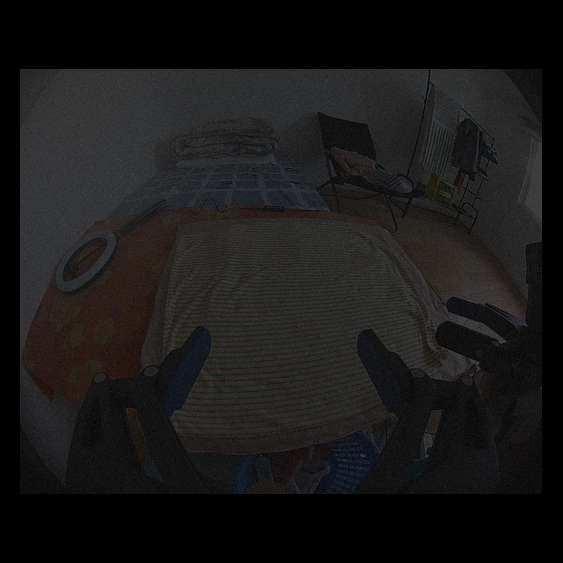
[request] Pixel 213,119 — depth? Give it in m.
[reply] 1.309 m
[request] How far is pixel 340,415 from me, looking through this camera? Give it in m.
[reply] 0.229 m
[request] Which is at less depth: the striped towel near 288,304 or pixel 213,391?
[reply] Pixel 213,391
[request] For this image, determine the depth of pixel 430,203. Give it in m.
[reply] 1.929 m
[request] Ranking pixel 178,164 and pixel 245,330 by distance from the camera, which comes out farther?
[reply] Pixel 178,164
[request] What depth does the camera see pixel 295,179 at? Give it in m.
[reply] 1.019 m
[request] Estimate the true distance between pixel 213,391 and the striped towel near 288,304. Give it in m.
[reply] 0.200 m
